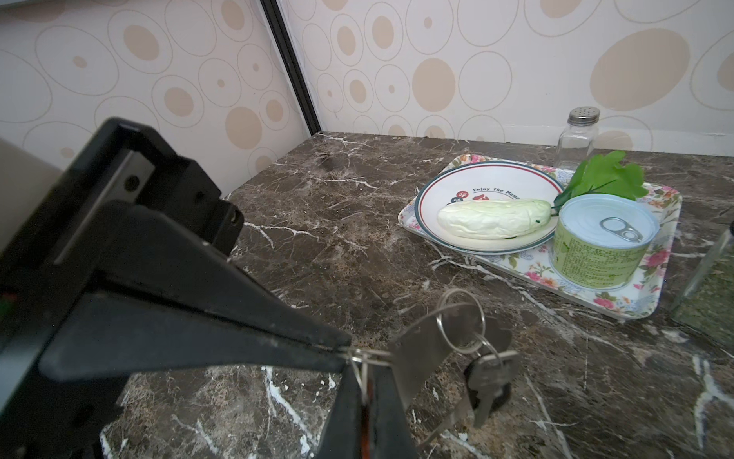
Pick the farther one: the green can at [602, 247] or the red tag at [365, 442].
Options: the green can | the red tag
the green can
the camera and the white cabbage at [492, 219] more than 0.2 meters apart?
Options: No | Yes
Yes
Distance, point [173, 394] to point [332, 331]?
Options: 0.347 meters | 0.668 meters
0.347 meters
